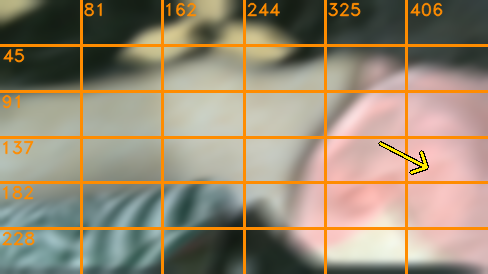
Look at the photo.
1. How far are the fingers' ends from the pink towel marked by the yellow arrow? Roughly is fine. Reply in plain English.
Looks like 24cm.
